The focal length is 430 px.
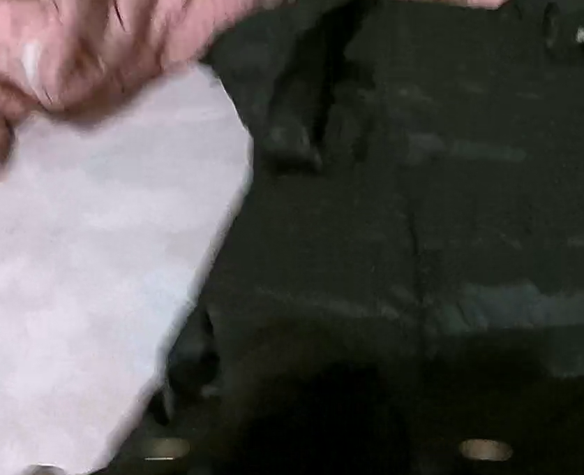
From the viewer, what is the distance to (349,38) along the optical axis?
0.32 meters

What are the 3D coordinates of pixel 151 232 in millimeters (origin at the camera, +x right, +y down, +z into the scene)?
(-82, -3, 242)

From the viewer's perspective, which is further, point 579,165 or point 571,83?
point 571,83

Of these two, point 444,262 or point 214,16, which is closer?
point 444,262

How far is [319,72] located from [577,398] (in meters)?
0.24

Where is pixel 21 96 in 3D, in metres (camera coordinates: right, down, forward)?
(-0.334, -0.175, 0.431)

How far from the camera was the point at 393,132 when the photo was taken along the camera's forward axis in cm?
26.2

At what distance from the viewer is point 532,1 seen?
1.111 ft

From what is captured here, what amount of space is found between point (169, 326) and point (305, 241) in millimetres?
74

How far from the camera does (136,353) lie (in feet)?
0.58

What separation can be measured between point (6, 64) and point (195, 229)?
29.1 centimetres

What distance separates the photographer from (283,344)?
151mm

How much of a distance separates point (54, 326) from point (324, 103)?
0.21 m

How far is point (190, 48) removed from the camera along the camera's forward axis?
457 millimetres

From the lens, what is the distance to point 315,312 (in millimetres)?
165

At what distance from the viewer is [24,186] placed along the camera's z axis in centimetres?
32.6

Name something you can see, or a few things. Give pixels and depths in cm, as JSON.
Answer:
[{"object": "black coat", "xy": [496, 183], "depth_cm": 20.6}, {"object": "crumpled pink quilt", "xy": [56, 22], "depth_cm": 31.1}]

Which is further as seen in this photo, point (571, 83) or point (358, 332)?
point (571, 83)
